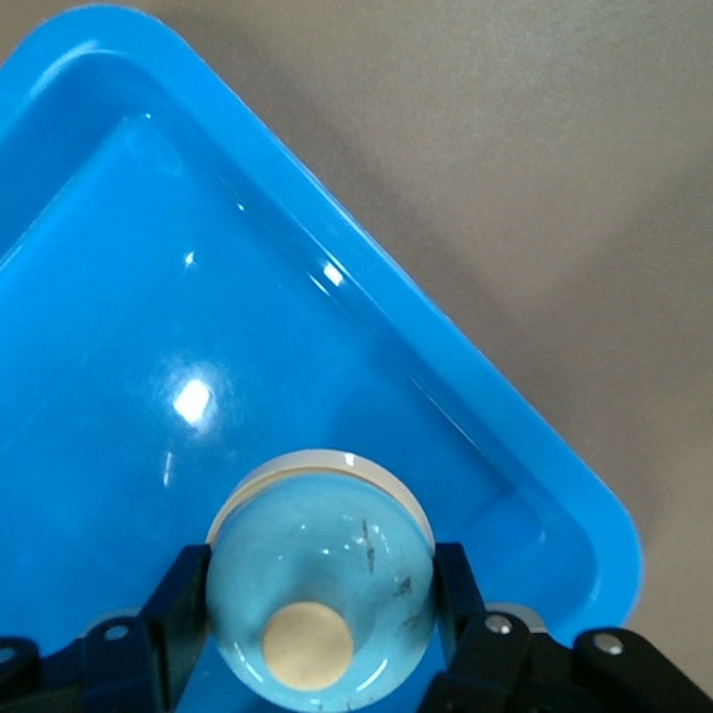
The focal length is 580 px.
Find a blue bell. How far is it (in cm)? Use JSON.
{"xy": [320, 596], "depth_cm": 12.3}
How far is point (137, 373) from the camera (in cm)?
21.8
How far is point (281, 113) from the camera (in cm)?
20.2
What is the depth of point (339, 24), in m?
0.196
